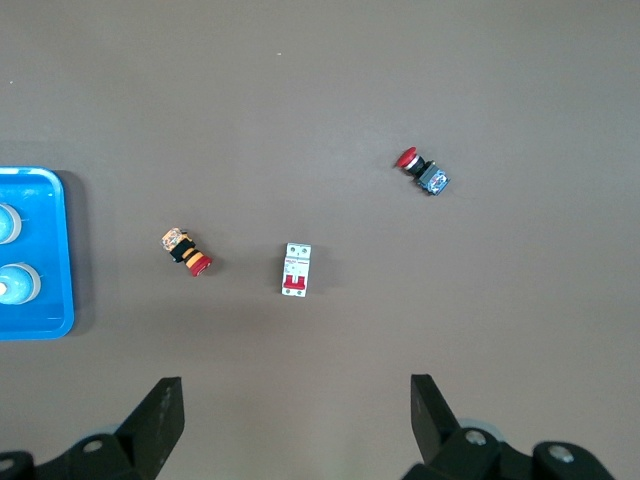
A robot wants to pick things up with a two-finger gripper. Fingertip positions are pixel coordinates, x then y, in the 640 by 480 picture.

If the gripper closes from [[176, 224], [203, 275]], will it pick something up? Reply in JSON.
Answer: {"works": true}

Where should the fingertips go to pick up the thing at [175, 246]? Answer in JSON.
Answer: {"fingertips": [[174, 270], [204, 230]]}

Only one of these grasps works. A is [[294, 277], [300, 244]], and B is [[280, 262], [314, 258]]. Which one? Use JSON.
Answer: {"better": "B", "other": "finger_hits_object"}

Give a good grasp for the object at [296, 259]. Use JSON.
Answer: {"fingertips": [[278, 267], [315, 270]]}

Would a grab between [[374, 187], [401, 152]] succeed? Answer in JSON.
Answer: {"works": false, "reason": "finger_hits_object"}

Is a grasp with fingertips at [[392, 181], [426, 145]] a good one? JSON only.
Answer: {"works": true}

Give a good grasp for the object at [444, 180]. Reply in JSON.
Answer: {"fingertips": [[408, 185], [432, 158]]}

